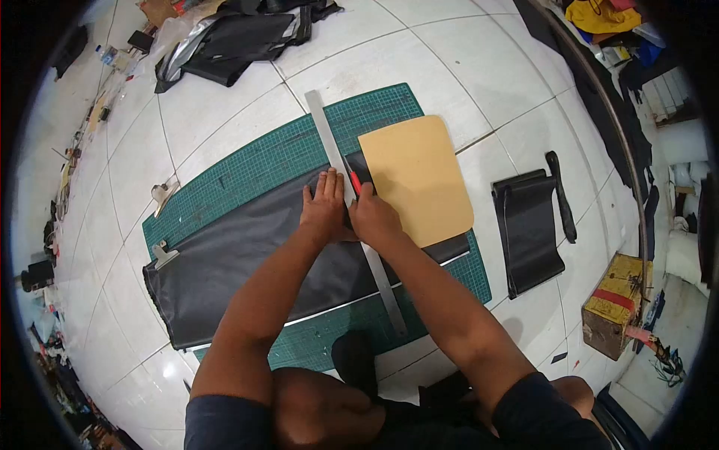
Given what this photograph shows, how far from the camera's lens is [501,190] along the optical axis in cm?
48.9

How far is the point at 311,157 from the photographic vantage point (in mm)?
487

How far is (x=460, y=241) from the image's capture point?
0.498 m

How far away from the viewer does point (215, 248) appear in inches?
19.18

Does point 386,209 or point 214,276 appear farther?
point 214,276

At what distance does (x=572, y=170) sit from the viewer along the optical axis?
49.5 cm

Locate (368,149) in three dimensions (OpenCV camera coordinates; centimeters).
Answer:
(0.8, -17.2, 46.9)

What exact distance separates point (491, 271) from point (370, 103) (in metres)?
0.509

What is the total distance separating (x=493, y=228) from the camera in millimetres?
510

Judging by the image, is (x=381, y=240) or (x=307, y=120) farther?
(x=307, y=120)

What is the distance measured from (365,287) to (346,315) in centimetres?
8.1

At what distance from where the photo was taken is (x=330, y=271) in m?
0.507

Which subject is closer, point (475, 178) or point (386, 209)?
point (386, 209)

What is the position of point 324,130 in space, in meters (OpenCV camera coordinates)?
(-0.092, -0.228, 0.483)

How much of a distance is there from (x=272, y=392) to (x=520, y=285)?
0.601m

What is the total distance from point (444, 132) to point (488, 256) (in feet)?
1.036

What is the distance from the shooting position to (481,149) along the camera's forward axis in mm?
502

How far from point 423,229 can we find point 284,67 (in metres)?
0.551

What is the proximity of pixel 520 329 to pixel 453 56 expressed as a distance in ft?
2.714

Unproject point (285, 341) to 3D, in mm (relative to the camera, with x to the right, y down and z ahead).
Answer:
(-200, 281, 511)

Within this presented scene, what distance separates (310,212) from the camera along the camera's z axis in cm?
41.1
